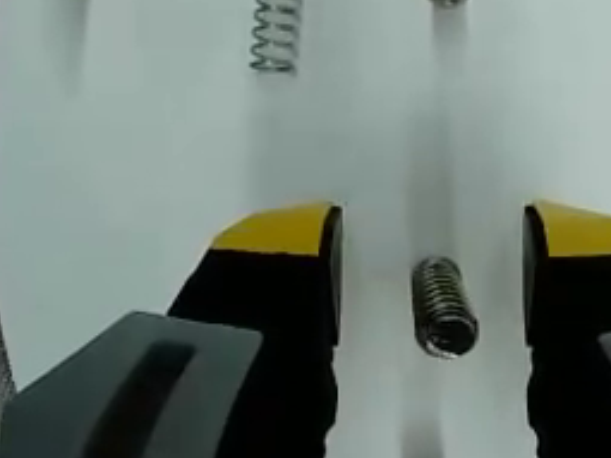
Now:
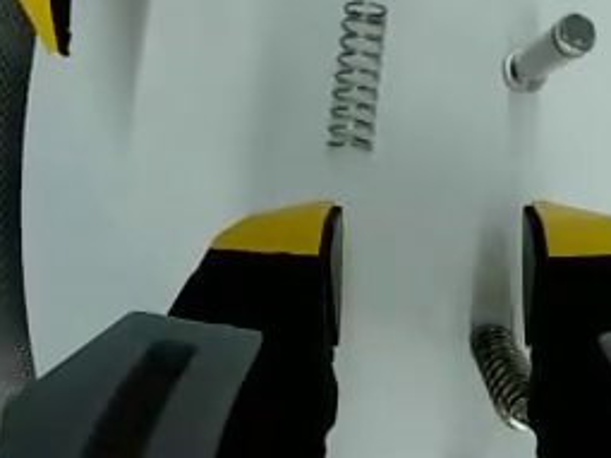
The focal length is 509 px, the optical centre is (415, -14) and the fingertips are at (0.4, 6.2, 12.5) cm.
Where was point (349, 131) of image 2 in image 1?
[270, 52]
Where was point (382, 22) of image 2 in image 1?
out of view
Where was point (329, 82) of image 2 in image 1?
[250, 5]
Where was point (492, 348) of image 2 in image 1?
[432, 281]
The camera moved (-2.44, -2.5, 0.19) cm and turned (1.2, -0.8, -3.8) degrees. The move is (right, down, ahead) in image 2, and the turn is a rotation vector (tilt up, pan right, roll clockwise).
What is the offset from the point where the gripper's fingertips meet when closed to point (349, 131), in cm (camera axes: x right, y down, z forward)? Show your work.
Same point in image 1: (270, 52)
Lens distortion: small
Corrected for the turn = (270, 52) rotated by (-1.2, 0.8, 3.8) degrees = (273, 53)
Disparity in y = 53 − 131 = -78 px
Pixels from centre = 53 − (-14) = 67 px
Depth = (focal length × move down − pixels from centre × move ahead) ÷ disparity = (509 × (-2.5) − 67 × 0.19) ÷ (-78) = (-1272.5 − 12.73) ÷ (-78) = -1285.23 ÷ (-78) = 16.5 cm
Right of the camera = (x − centre x) × depth ÷ focal length = (349 − 415) × 16.5 ÷ 509 = -2.1 cm
Down from the camera = (y − centre y) × depth ÷ focal length = (131 − (-14)) × 16.5 ÷ 509 = 4.7 cm
Offset = (right, down, depth) − fingertips = (-2.1, 4.7, 16.5) − (0.4, 6.2, 12.5) = (-2.5, -1.5, 4.0) cm
If I closed now, would that point be between the fingertips? no
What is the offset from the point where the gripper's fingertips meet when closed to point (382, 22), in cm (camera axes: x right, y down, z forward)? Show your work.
Same point in image 1: out of view, so can't triangulate
Depth ≈ 18.4 cm
Right of the camera = (x − centre x) × depth ÷ focal length = (382 − 415) × 18.4 ÷ 509 = -1.2 cm
Down from the camera = (y − centre y) × depth ÷ focal length = (22 − (-14)) × 18.4 ÷ 509 = 1.3 cm
Offset = (right, down, depth) − fingertips = (-1.2, 1.3, 18.4) − (0.4, 6.2, 12.5) = (-1.6, -4.9, 5.9) cm
If I closed now, would that point be between the fingertips? no
